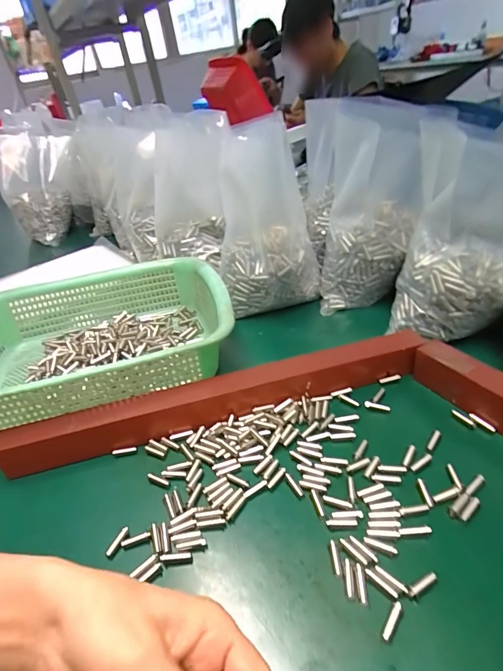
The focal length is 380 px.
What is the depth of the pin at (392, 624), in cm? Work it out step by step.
Endpoints: (400, 601), (384, 641)
True size ≈ 2.5 cm
Apparent size = √((400 − 384)² + (641 − 601)²) = 43 px
Depth = focal length × true size ÷ apparent size = 380 × 2.5 ÷ 43 = 22.1 cm
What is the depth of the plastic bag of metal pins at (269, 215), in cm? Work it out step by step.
Endpoints: (237, 125), (281, 308)
True size ≈ 24.0 cm
Apparent size = √((281 − 237)² + (308 − 125)²) = 188 px
Depth = focal length × true size ÷ apparent size = 380 × 24.0 ÷ 188 = 48.5 cm
